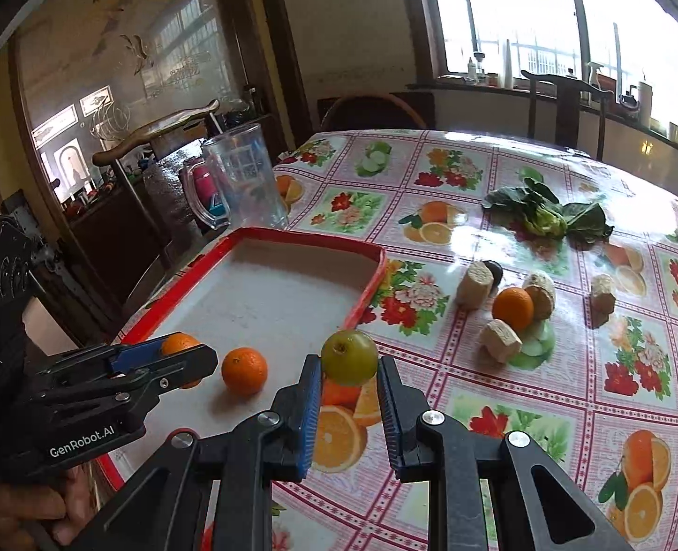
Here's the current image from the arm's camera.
The distance from the camera to pixel column 230, row 204 comes out to 34.6 cm.
From the lens, pixel column 289, row 366 is about 21.8 cm away.
Going straight from pixel column 137, row 275 to pixel column 242, row 331 covers 113.8 cm.
